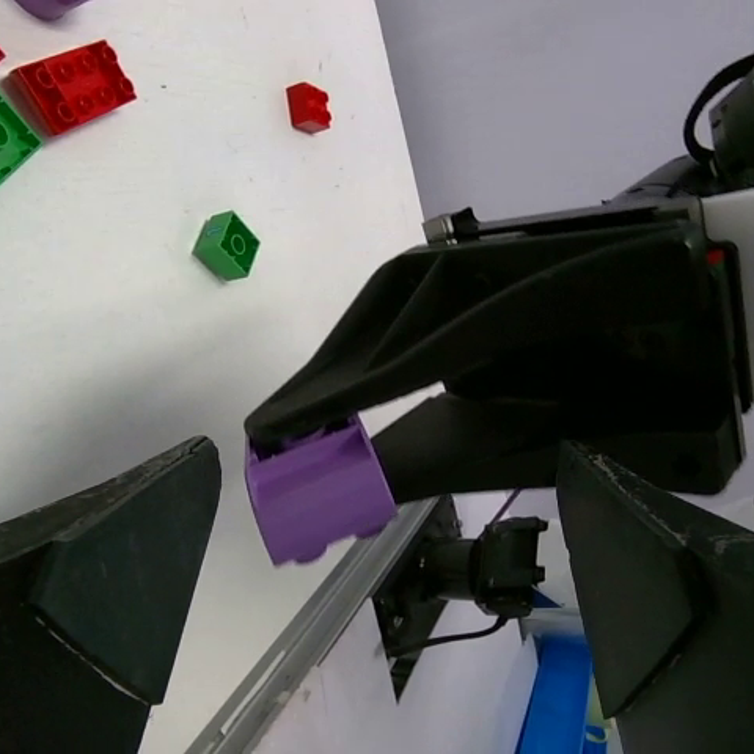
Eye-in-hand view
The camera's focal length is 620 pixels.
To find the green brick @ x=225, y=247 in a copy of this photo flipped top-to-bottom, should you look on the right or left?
Left
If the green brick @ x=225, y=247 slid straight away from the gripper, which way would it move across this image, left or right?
Left
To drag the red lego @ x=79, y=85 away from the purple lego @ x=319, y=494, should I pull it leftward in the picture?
Yes
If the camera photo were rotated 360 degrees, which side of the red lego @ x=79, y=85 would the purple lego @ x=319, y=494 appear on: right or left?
Right
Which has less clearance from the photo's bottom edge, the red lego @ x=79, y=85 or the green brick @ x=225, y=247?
The green brick
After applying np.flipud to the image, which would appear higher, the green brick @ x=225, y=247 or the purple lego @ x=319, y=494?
The purple lego
